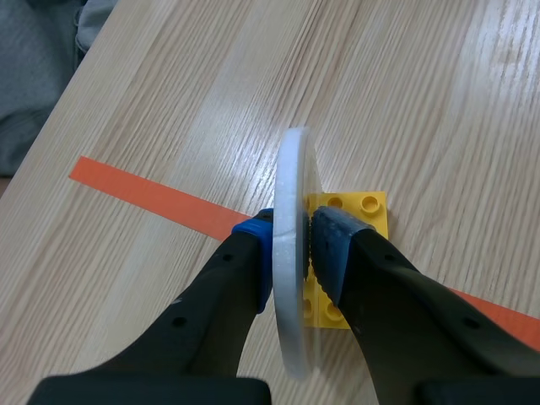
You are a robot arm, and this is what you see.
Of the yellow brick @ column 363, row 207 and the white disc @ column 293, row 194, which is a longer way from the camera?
the yellow brick

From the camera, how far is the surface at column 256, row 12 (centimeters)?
25.1 cm

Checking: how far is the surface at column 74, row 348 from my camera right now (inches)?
8.1 in

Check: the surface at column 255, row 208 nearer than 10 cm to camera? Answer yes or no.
no

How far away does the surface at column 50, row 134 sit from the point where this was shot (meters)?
0.284 m

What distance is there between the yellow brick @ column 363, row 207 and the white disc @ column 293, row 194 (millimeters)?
67 mm

